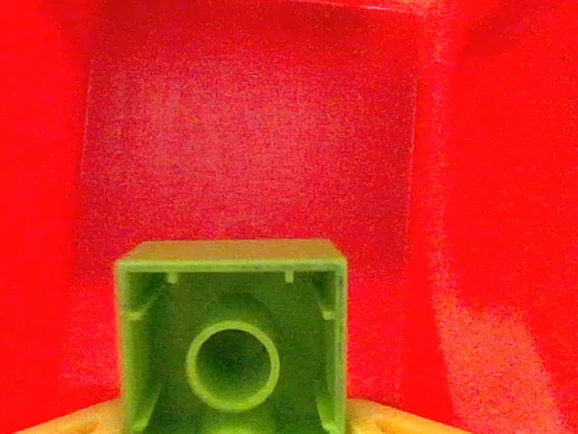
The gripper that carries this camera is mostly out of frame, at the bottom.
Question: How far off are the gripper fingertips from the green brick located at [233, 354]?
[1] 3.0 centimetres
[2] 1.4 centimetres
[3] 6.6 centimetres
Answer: 2

